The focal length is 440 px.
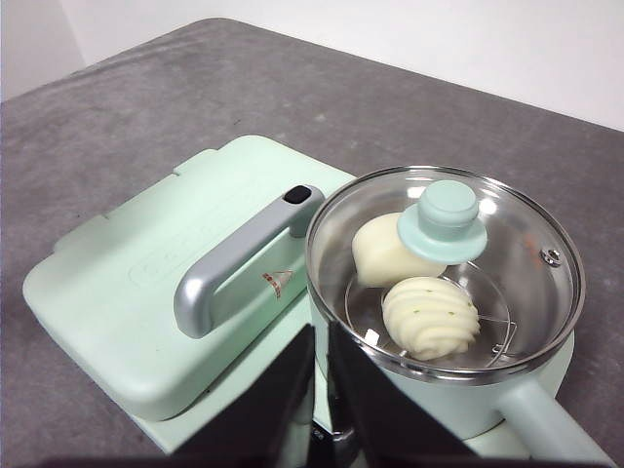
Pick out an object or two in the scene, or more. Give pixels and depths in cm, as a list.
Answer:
- smooth bun (385, 252): 29.2 cm
- ridged bun (429, 316): 25.5 cm

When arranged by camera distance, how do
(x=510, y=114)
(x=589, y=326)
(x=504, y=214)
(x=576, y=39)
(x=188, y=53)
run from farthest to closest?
(x=188, y=53) → (x=510, y=114) → (x=576, y=39) → (x=589, y=326) → (x=504, y=214)

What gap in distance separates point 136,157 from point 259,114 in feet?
0.599

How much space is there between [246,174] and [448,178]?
0.188m

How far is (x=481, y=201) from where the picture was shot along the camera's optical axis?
301mm

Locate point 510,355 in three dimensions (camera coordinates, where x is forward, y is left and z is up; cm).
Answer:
(26.9, -11.6, -7.5)

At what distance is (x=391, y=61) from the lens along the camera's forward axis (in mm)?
749

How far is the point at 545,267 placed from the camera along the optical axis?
0.876 ft

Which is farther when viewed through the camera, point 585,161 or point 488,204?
point 585,161

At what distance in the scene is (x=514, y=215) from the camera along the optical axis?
0.288 meters

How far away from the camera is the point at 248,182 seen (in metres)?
0.398

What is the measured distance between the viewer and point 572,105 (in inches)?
24.08

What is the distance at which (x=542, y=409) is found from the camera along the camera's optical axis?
0.218 meters

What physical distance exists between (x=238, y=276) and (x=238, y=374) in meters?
0.067

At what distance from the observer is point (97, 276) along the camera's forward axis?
12.75 inches

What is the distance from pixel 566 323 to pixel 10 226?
1.775 feet

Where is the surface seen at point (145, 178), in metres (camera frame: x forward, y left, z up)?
(0.546, 0.215, 0.066)

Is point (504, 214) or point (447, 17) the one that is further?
point (447, 17)
